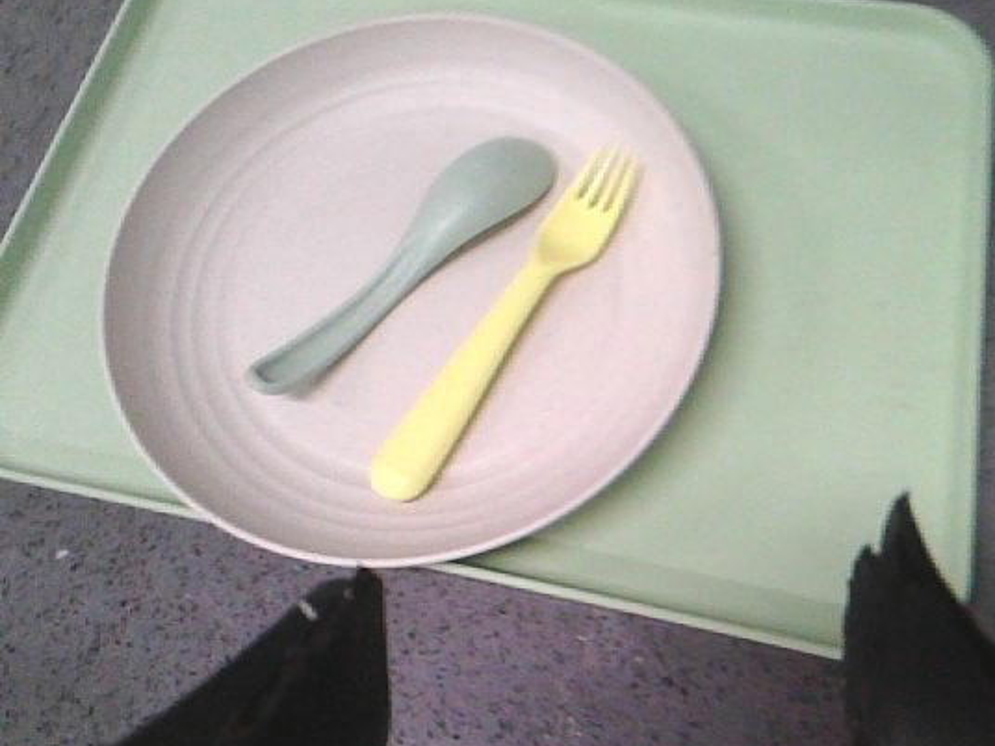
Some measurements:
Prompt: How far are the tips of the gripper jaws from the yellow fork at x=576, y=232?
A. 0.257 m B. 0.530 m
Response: A

